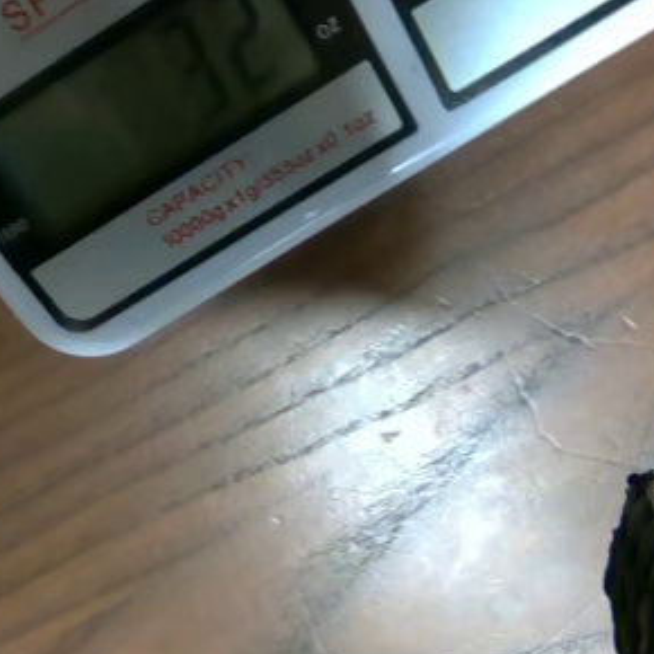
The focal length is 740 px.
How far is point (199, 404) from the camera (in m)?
0.147
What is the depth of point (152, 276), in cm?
12.4
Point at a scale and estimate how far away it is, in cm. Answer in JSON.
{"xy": [149, 59], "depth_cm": 11.2}
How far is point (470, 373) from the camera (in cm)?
14.8
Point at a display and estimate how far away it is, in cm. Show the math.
Location: (120, 127)
Opposite edges: (12, 196), (289, 13)
Size in the image = √((289 - 12)² + (196 - 13)²) = 332 px
Physical size ≈ 5.2 cm
Depth = focal length × physical size / size in the image = 740 × 5.2 / 332 = 11.6 cm
